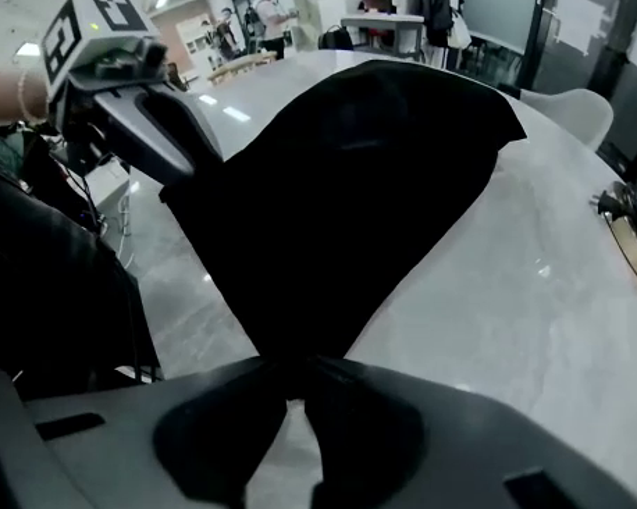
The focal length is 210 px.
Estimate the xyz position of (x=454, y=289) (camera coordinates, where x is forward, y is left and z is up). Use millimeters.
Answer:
(134, -94, -24)

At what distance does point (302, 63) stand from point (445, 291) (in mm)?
625

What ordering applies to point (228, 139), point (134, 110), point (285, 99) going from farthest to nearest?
point (285, 99)
point (228, 139)
point (134, 110)

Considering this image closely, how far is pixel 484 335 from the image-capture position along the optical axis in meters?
0.115

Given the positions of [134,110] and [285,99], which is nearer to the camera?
[134,110]

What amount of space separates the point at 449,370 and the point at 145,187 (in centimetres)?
39.5

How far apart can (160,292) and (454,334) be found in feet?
0.754

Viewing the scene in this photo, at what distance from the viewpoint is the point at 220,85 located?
0.440 meters

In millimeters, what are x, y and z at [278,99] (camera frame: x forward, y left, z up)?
(317, 64, 274)

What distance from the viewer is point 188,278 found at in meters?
0.161

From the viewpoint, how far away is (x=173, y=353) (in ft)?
0.429

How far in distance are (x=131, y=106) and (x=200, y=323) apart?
17.7 cm

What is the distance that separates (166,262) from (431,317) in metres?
0.225

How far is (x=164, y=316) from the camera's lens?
14.5cm

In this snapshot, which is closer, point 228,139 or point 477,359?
point 477,359

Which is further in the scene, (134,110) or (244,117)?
(244,117)

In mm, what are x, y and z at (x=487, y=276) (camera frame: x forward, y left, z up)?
(135, -124, -16)

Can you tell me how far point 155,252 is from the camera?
0.580ft

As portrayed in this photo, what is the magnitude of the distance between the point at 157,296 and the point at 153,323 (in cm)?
2.4

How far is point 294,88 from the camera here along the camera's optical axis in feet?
1.110

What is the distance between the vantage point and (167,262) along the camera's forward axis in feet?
0.557

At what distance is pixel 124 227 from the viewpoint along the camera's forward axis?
52.18 inches

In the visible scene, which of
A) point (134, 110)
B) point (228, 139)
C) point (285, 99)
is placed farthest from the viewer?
point (285, 99)
